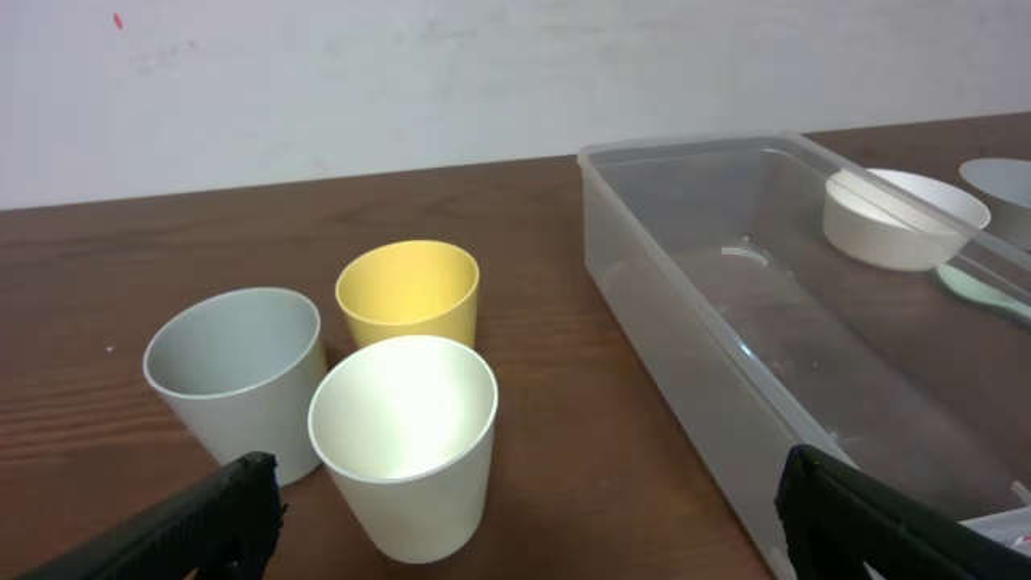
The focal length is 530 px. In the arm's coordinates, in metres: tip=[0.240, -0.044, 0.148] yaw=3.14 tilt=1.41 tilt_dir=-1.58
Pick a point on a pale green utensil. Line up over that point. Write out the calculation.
Pale green utensil: at (964, 284)
Where the gripper would land: below the image
Gap right in the image ≈ 0.240 m
Gap up in the image ≈ 0.169 m
Image right, in the arm's axes = (cos(yaw), sin(yaw)) = (cos(3.14), sin(3.14)) = (-1.000, 0.002)
Image up, in the arm's axes = (-sin(yaw), cos(yaw)) = (-0.002, -1.000)
Move = gap right × image right + gap up × image up = 0.240 × (-1.000, 0.002) + 0.169 × (-0.002, -1.000) = (-0.240, -0.169) m
Target = tip + move = (0.240, -0.044) + (-0.240, -0.169) = (0.000, -0.213) m
Distance to move = √((-0.240)² + (-0.169)²) = 0.294 m
Lined up before the move (within 0.02 m)? 0.294 ≥ 0.02, so no
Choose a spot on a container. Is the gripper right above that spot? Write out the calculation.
Container: at (807, 347)
Where the gripper would land: below the image
Gap right in the image ≈ 0.201 m
Gap up in the image ≈ 0.209 m
Image right, in the arm's axes = (cos(yaw), sin(yaw)) = (cos(3.14), sin(3.14)) = (-1.000, 0.002)
Image up, in the arm's axes = (-sin(yaw), cos(yaw)) = (-0.002, -1.000)
Move = gap right × image right + gap up × image up = 0.201 × (-1.000, 0.002) + 0.209 × (-0.002, -1.000) = (-0.201, -0.209) m
Target = tip + move = (0.240, -0.044) + (-0.201, -0.209) = (0.039, -0.253) m
Distance to move = √((-0.201)² + (-0.209)²) = 0.290 m
Lined up (within 0.02 m)? 0.290 ≥ 0.02, so no
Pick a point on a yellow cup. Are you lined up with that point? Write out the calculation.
Yellow cup: at (409, 282)
Where the gripper would land: below the image
Gap right in the image ≈ -0.063 m
Gap up in the image ≈ 0.203 m
Image right, in the arm's axes = (cos(yaw), sin(yaw)) = (cos(3.14), sin(3.14)) = (-1.000, 0.002)
Image up, in the arm's axes = (-sin(yaw), cos(yaw)) = (-0.002, -1.000)
Move = gap right × image right + gap up × image up = -0.063 × (-1.000, 0.002) + 0.203 × (-0.002, -1.000) = (0.063, -0.203) m
Target = tip + move = (0.240, -0.044) + (0.063, -0.203) = (0.303, -0.247) m
Distance to move = √(0.063² + (-0.203)²) = 0.213 m
Lined up (within 0.02 m)? 0.213 ≥ 0.02, so no
